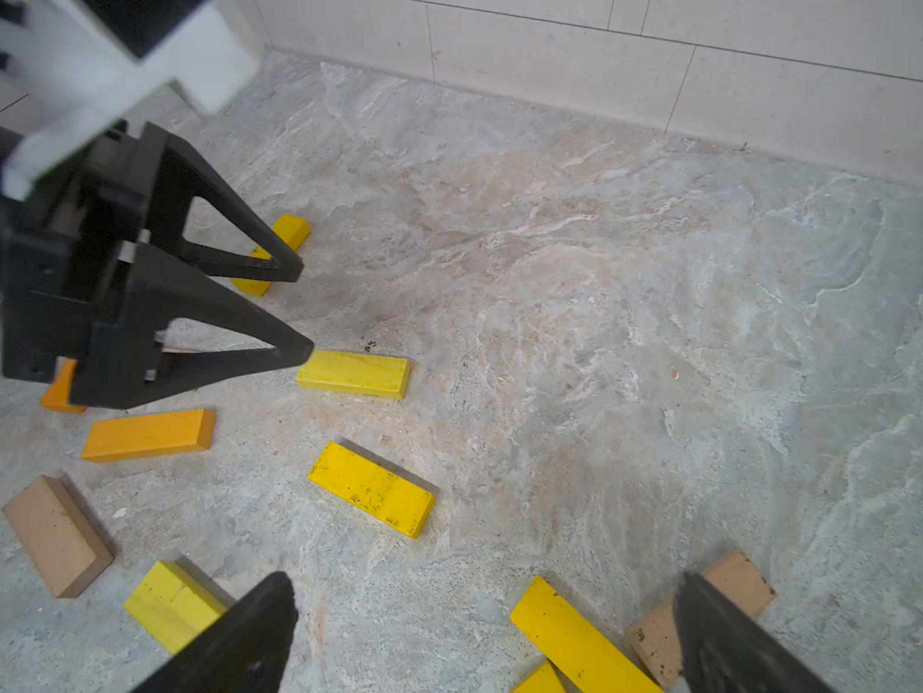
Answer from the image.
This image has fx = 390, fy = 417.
The true length of the yellow block at (x=396, y=501), not its pixel size, is 9.3 centimeters.
Along the camera's viewing axis, the yellow block at (x=396, y=501) is 27.7 centimeters out.
From the yellow block at (x=396, y=501) to the orange block at (x=180, y=431) it is 18.8 centimeters.
